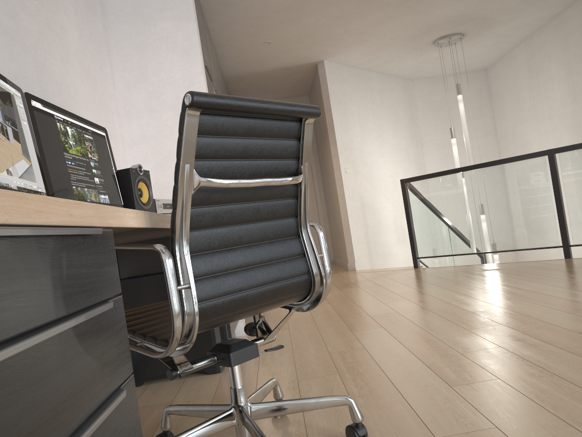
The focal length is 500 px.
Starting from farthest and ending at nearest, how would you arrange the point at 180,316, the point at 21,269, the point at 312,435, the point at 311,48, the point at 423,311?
the point at 311,48, the point at 423,311, the point at 312,435, the point at 180,316, the point at 21,269

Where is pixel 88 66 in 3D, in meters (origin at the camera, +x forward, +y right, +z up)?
(2.89, -1.16, 0.87)

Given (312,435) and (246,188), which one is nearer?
(246,188)

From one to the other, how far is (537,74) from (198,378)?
6252 millimetres

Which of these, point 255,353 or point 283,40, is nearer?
point 255,353

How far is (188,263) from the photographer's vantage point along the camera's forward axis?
119 cm

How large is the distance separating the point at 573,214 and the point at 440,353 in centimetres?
299

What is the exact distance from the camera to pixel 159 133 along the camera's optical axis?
335 cm

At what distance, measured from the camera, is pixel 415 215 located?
556cm

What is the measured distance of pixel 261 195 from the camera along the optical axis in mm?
1392

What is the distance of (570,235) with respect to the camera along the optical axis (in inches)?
257

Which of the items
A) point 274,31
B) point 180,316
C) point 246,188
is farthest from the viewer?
point 274,31

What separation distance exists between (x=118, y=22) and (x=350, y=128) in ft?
12.6

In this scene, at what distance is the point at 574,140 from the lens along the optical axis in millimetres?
6130

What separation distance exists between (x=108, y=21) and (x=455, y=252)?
3.89 metres

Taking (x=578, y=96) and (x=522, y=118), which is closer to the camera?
(x=578, y=96)

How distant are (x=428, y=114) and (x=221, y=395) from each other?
6.89 m

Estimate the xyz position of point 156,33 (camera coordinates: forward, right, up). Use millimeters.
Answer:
(3368, -898, 1232)

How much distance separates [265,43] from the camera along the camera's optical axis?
5.54m

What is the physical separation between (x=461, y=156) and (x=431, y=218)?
121 inches

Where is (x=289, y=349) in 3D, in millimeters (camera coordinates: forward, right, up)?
(2749, -8, -714)

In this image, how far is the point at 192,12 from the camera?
338 centimetres

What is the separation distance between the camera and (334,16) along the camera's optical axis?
511cm
